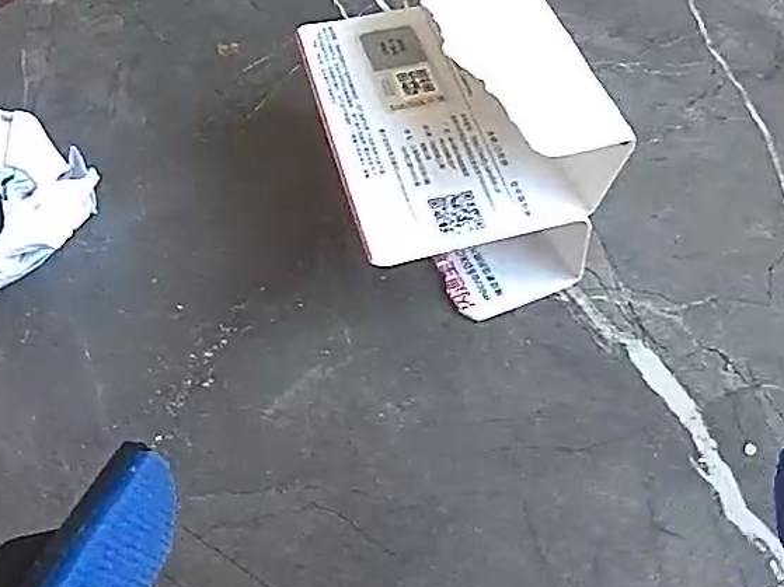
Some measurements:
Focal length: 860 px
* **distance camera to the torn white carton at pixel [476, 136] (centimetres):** 19.8
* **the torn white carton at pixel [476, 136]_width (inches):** 2.3
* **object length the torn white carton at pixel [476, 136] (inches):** 3.3
